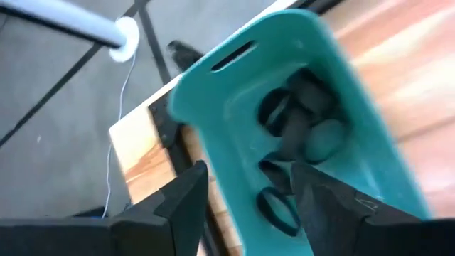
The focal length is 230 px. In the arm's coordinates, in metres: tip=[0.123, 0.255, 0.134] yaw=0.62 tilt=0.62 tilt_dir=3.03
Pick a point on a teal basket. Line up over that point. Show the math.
Teal basket: at (286, 43)
Where the gripper would land: (302, 155)
Error right in the picture ≈ -0.005 m
Error up in the picture ≈ 0.100 m
Picture right, in the arm's axes = (cos(yaw), sin(yaw)) = (cos(0.62), sin(0.62)) = (0.814, 0.581)
Picture up, in the arm's axes = (-sin(yaw), cos(yaw)) = (-0.581, 0.814)
Move = error right × picture right + error up × picture up = -0.005 × (0.814, 0.581) + 0.100 × (-0.581, 0.814) = (-0.062, 0.078) m
New position = tip + move = (0.123, 0.255) + (-0.062, 0.078) = (0.061, 0.333) m
Distance to move = √((-0.062)² + 0.078²) = 0.100 m
Lined up before moving (within 0.02 m)? 0.100 ≥ 0.02, so no
